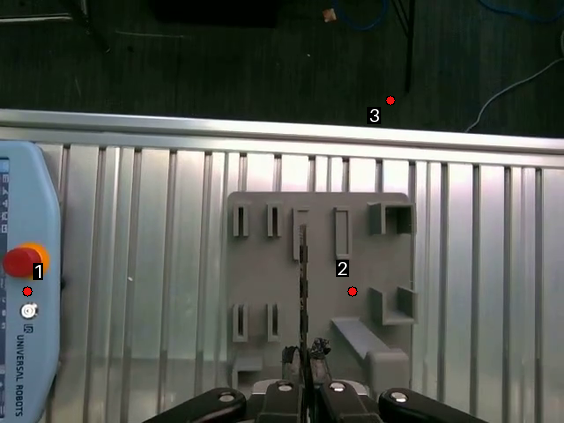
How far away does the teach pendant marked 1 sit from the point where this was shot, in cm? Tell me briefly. 34.6 centimeters from the camera.
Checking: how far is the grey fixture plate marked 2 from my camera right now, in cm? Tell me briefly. Estimated at 39.1 centimeters.
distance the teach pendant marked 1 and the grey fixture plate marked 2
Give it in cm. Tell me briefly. roughly 33.7 centimeters
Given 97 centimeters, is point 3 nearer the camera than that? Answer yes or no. No
